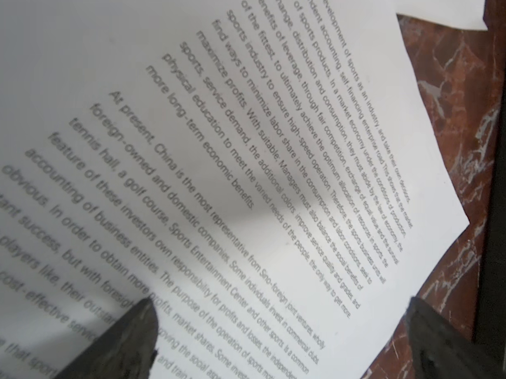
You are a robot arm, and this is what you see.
(1) what's the in-plane offset to the tilted sheet near x=227, y=124 from the tool tip's line
Report lengths in cm.
Solution: left 1.8, up 5.2
(2) How far forward is the tilted sheet near x=227, y=124, measured from the fingertips along where the gripper points? Report lengths in cm. Digits only.
Solution: 3.4
